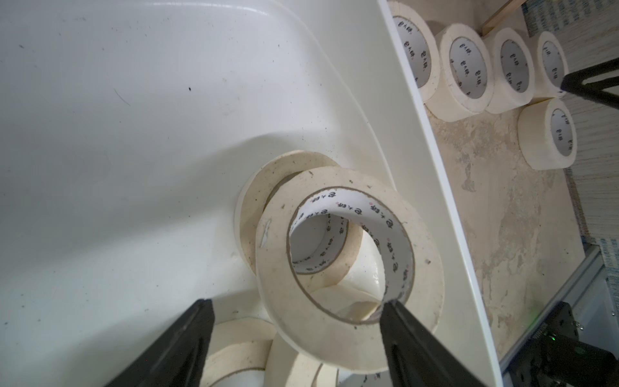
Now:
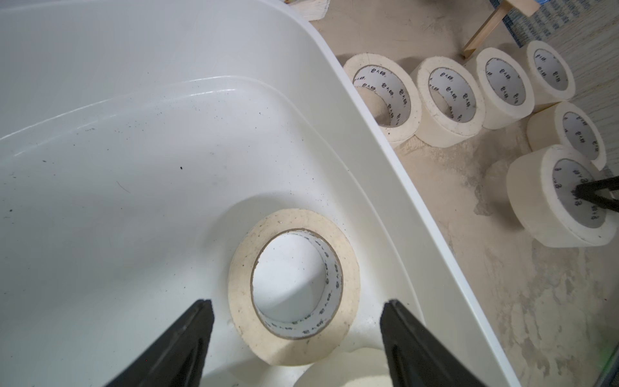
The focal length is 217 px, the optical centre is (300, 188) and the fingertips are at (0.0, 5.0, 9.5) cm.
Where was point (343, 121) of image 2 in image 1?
[376, 68]
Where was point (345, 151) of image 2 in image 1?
[370, 102]
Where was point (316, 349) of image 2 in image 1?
[319, 282]
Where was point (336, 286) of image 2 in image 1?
[339, 231]
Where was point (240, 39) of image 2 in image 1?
out of view
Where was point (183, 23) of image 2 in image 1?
out of view
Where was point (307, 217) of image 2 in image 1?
[321, 161]
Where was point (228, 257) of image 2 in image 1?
[236, 193]
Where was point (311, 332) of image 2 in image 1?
[314, 269]
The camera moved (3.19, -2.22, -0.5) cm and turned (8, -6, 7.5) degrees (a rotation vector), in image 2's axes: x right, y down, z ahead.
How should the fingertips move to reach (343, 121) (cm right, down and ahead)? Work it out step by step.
Same point in image 1: (376, 68)
Lens distortion: small
Without the rotation = (376, 68) rotated by (-8, 6, -7.5) degrees = (382, 91)
Shift in x = 382 - 343 = 39 px
Pixels from centre = 382 - 300 = 82 px
Depth = (focal length * move right - pixels from centre * move ahead) / shift = (217 * 3.19 - 82 * (-0.5)) / 39 = (692.23 - (-41)) / 39 = 733.23 / 39 = 18.8 cm
Right of the camera ≈ 3.7 cm
Down from the camera ≈ -5.4 cm
Offset = (right, down, depth) - fingertips = (3.7, -5.4, 18.8) - (0.0, 5.0, 9.5) = (3.7, -10.4, 9.3) cm
Between the fingers? no
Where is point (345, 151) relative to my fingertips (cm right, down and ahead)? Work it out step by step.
Same point in image 1: (370, 102)
Lens distortion: small
Without the rotation = (370, 102) rotated by (-8, 6, -7.5) degrees = (382, 123)
Shift in x = 382 - 345 = 37 px
Pixels from centre = 382 - 300 = 82 px
Depth = (focal length * move right - pixels from centre * move ahead) / shift = (217 * 3.19 - 82 * (-0.5)) / 37 = (692.23 - (-41)) / 37 = 733.23 / 37 = 19.8 cm
Right of the camera ≈ 4.1 cm
Down from the camera ≈ -3.2 cm
Offset = (right, down, depth) - fingertips = (4.1, -3.2, 19.8) - (0.0, 5.0, 9.5) = (4.1, -8.2, 10.3) cm
Between the fingers? no
